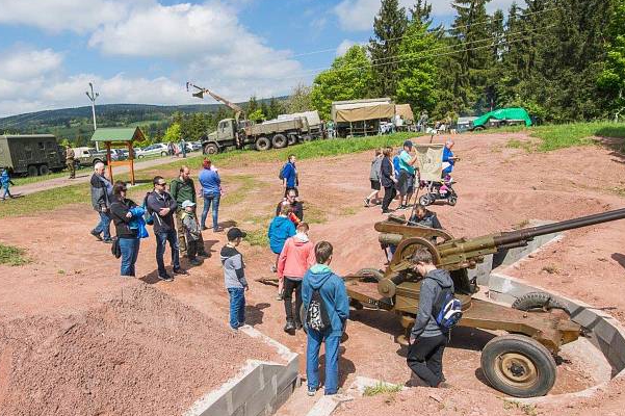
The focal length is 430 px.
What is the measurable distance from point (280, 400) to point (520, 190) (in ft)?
39.6

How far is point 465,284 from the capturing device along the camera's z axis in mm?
6284

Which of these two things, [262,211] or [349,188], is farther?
[349,188]

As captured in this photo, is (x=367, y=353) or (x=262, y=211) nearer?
(x=367, y=353)

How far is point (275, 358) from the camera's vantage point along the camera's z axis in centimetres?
532

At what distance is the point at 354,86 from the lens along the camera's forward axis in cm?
5738

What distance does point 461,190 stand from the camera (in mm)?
14881

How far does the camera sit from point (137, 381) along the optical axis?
164 inches

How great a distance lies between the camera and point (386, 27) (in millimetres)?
48772

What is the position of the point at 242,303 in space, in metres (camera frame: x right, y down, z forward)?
(-1.00, 1.36, 6.27)

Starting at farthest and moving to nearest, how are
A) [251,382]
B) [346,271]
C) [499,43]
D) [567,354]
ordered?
[499,43]
[346,271]
[567,354]
[251,382]

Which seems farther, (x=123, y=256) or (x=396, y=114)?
(x=396, y=114)

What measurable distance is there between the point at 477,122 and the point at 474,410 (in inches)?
1224

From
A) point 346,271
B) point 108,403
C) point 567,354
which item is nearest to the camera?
point 108,403

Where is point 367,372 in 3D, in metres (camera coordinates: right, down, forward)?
(0.78, 2.31, 6.11)

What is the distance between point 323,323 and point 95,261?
6127 mm

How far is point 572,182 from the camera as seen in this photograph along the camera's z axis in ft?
54.1

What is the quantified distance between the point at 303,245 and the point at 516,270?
15.7 ft

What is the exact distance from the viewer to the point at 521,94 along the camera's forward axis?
1490 inches

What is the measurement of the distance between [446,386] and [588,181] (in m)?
15.3

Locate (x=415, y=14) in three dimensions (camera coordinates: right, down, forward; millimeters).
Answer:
(12011, -22625, 49593)

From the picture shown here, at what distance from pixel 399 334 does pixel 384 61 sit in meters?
45.3

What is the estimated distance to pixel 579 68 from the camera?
3261 cm
